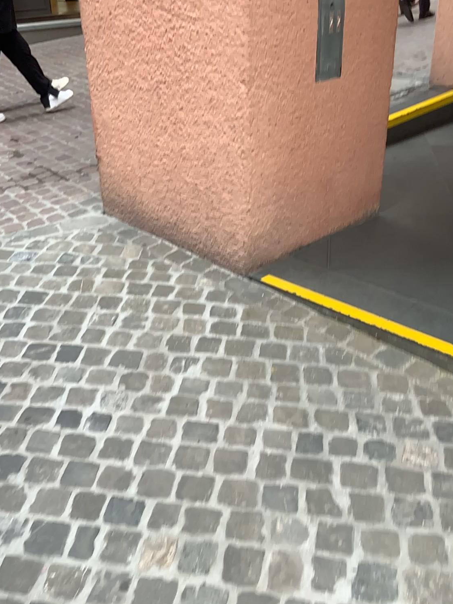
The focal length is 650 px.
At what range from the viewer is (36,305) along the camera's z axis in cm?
252

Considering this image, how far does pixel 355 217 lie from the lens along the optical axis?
306 centimetres

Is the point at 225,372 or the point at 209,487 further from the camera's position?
the point at 225,372

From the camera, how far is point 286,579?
1.54 metres

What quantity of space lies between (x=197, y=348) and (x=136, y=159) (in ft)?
3.37

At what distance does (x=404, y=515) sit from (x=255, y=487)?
0.39m

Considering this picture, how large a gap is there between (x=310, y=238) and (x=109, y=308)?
0.94 m

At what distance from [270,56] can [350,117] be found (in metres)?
0.58

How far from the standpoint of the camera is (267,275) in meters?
2.65

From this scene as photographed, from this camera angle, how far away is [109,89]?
284cm

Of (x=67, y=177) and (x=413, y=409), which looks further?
(x=67, y=177)

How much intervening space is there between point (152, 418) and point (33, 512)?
1.44ft

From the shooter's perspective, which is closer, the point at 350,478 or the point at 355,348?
the point at 350,478

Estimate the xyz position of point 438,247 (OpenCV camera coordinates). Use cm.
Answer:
(92, -24, 282)

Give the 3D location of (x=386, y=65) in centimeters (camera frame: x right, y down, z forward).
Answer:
(69, -103, 277)

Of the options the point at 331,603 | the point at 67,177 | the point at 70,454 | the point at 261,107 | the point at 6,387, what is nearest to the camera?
the point at 331,603

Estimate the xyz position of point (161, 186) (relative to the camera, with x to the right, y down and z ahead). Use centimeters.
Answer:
(-28, -50, 279)

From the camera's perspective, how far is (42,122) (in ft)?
16.1

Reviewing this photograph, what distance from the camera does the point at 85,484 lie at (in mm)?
1790

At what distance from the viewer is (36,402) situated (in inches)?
81.4

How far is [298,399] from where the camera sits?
2.04 meters

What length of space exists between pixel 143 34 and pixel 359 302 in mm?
1352

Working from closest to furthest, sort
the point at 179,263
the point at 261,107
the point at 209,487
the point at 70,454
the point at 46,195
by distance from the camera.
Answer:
the point at 209,487 → the point at 70,454 → the point at 261,107 → the point at 179,263 → the point at 46,195
